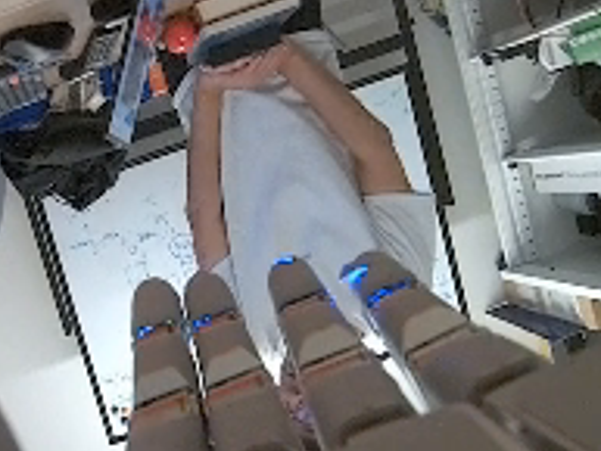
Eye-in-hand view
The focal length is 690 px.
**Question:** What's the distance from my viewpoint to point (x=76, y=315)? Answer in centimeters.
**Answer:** 210.1 centimeters.

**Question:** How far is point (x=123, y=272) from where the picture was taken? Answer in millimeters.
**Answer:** 2089 millimeters.

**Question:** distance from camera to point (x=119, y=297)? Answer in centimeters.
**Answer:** 209.4 centimeters.

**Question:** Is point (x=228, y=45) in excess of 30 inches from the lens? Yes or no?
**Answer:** Yes.

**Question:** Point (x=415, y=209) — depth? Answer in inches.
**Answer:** 56.1 inches.

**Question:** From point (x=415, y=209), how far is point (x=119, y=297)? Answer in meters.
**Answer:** 1.045 meters.

